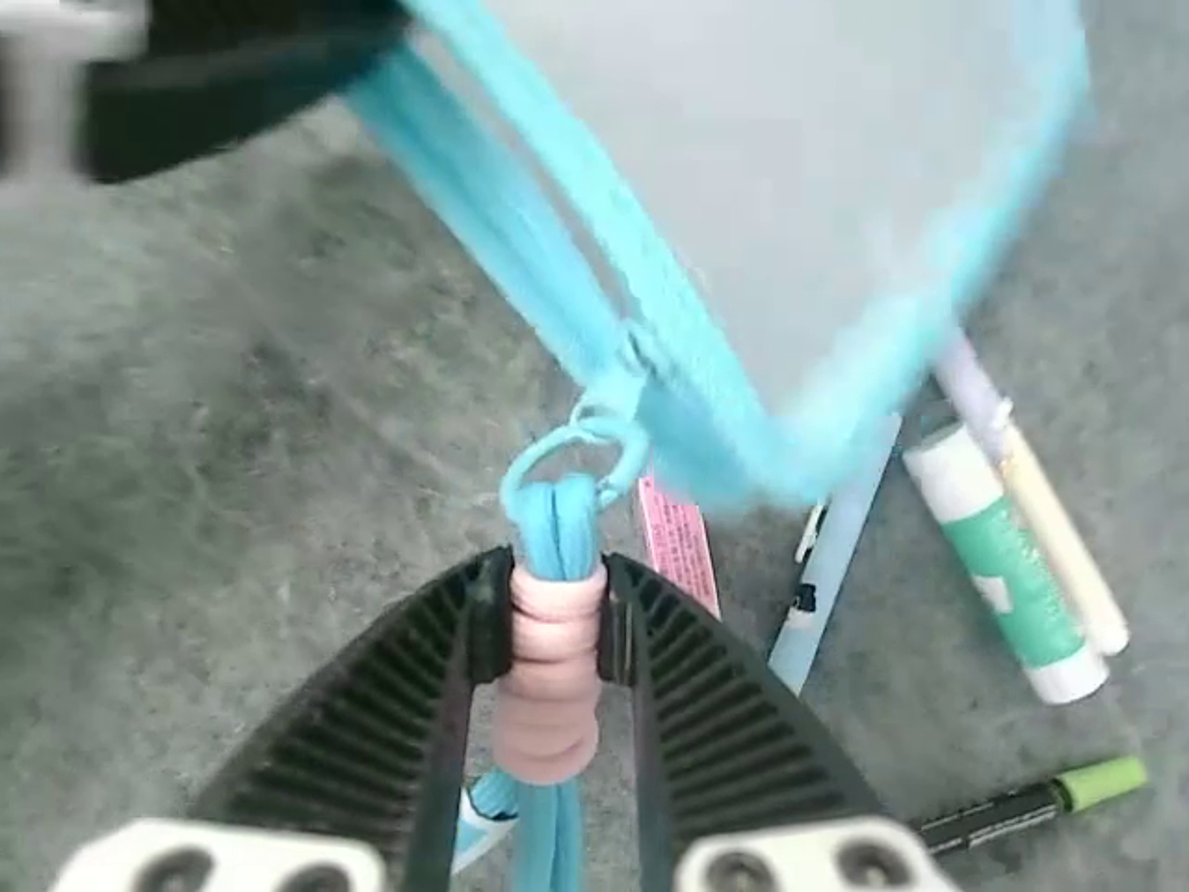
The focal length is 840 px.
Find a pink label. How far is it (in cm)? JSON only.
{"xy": [679, 543], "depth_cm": 22.0}
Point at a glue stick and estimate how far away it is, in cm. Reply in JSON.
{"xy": [994, 586], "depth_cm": 23.7}
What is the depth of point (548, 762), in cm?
13.8
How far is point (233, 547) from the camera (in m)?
0.221
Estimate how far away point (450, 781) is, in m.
0.098
